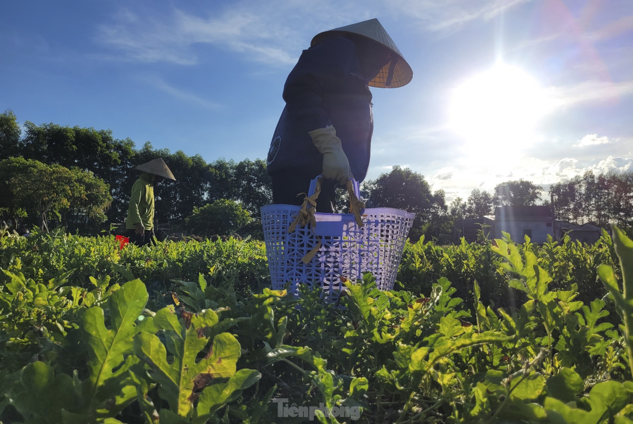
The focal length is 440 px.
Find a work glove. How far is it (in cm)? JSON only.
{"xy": [332, 154], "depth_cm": 154.7}
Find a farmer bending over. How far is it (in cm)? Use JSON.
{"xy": [331, 112], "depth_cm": 180.6}
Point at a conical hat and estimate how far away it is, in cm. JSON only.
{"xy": [383, 39], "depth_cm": 189.8}
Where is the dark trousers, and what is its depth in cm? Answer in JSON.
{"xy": [302, 185], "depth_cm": 176.3}
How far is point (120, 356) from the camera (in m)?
0.57
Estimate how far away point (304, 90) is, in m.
1.64
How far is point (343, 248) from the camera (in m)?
1.31
